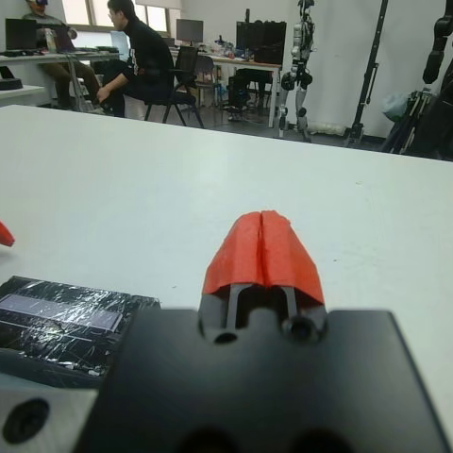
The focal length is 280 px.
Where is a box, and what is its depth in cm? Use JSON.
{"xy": [45, 332], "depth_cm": 15.9}
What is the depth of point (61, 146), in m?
0.503
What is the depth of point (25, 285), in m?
0.187
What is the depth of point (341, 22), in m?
3.102
